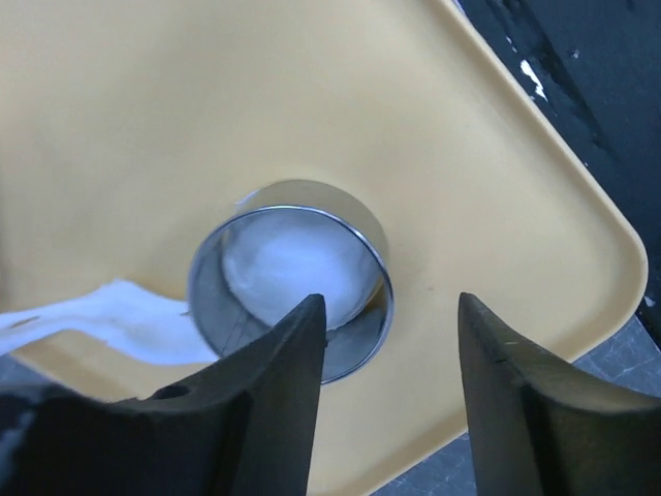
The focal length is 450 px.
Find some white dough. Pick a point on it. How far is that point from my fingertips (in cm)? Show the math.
Where the fingertips would meet: pixel (391, 305), depth ≈ 14.9 cm
White dough: pixel (294, 257), depth ≈ 17.2 cm
Ahead = object depth − fingertip depth = 17.2 − 14.9 = 2.3 cm
Right of the fingertips ≈ -3.8 cm
Down from the fingertips ≈ -1.5 cm
Distance = √(ahead² + right² + down²) = √(2.3² + (-3.8)² + (-1.5)²) = 4.7 cm
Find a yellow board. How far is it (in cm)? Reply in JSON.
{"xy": [143, 107], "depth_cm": 15.6}
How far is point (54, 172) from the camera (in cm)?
16.7
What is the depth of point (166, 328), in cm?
19.2
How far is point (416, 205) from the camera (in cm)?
17.3
